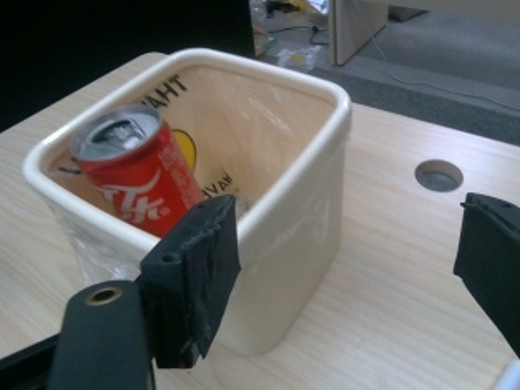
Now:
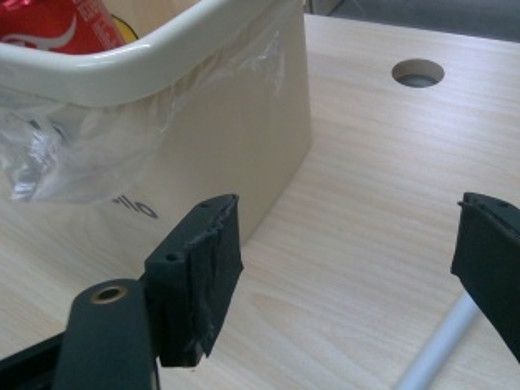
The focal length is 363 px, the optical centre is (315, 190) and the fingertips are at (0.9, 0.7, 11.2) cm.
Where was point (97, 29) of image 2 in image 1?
[173, 173]
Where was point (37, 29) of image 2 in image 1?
[129, 180]
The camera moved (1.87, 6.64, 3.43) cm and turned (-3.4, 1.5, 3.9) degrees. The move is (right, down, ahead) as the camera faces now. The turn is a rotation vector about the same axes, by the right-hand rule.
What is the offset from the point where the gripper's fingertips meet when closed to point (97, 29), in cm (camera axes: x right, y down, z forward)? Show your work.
In image 1: (173, 173)
Lens distortion: small
Without the rotation = (173, 173) rotated by (3.4, -1.5, -3.9) degrees = (160, 161)
Parallax in y = 161 - 29 = 132 px
Pixels from centre = 161 - 190 = -29 px
Depth = (focal length × move down - pixels from centre × move ahead) / parallax = (363 × 6.64 - (-29) × 3.43) / 132 = (2410.32 - (-99.47)) / 132 = 2509.79 / 132 = 19.0 cm
Right of the camera ≈ -11.5 cm
Down from the camera ≈ -8.6 cm
Offset = (right, down, depth) - fingertips = (-11.5, -8.6, 19.0) - (0.9, 0.7, 11.2) = (-12.4, -9.3, 7.8) cm
Between the fingers? no
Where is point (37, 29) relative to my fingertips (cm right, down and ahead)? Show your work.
In image 1: (129, 180)
Lens distortion: small
Without the rotation = (129, 180) rotated by (3.4, -1.5, -3.9) degrees = (115, 171)
Parallax in y = 171 - 29 = 142 px
Pixels from centre = 171 - 190 = -19 px
Depth = (focal length × move down - pixels from centre × move ahead) / parallax = (363 × 6.64 - (-19) × 3.43) / 142 = (2410.32 - (-65.17)) / 142 = 2475.49 / 142 = 17.4 cm
Right of the camera ≈ -13.5 cm
Down from the camera ≈ -7.9 cm
Offset = (right, down, depth) - fingertips = (-13.5, -7.9, 17.4) - (0.9, 0.7, 11.2) = (-14.4, -8.6, 6.2) cm
Between the fingers? no
